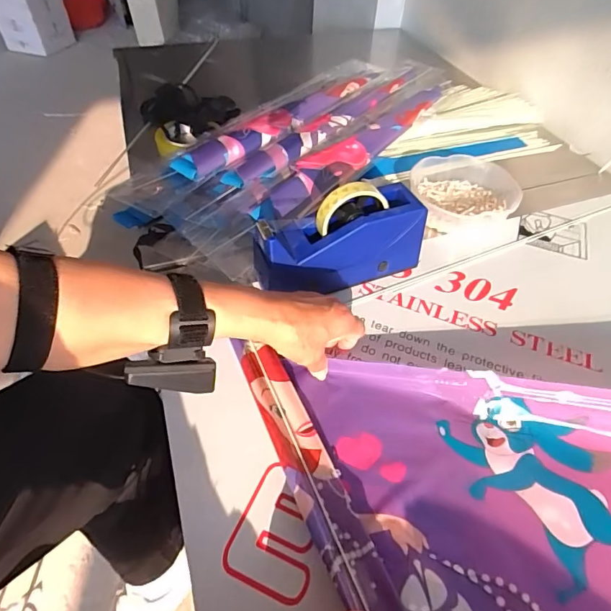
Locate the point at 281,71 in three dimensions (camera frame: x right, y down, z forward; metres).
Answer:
(-0.058, -0.566, 1.008)

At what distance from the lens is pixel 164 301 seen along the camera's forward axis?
0.32 m

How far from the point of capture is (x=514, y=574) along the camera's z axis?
0.35 metres

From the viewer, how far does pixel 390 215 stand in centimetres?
48.3

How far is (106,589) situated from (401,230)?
0.72m

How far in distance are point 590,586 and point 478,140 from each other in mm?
692

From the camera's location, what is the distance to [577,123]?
781 mm

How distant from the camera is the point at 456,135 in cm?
78.4

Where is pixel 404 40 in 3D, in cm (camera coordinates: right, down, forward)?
(26.7, -71.2, 110.3)

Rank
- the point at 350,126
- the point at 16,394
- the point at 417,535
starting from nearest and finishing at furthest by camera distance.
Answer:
the point at 417,535, the point at 16,394, the point at 350,126

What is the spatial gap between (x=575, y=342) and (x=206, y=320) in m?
0.41

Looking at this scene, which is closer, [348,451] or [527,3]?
[348,451]

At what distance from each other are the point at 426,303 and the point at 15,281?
16.32 inches

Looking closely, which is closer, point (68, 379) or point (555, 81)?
point (68, 379)

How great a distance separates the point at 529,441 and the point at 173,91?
0.79 meters

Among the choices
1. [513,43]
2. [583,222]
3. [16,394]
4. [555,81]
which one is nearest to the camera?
[16,394]

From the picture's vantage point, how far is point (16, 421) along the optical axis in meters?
0.41

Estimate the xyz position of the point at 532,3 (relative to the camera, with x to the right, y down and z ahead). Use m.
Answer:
(0.534, -0.711, 0.949)

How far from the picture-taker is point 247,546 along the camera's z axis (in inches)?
14.27

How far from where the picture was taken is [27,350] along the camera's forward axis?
286 millimetres

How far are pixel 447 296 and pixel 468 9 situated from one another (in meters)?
0.90

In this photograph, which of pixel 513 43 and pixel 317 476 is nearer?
pixel 317 476

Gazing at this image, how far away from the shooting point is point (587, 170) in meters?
0.73
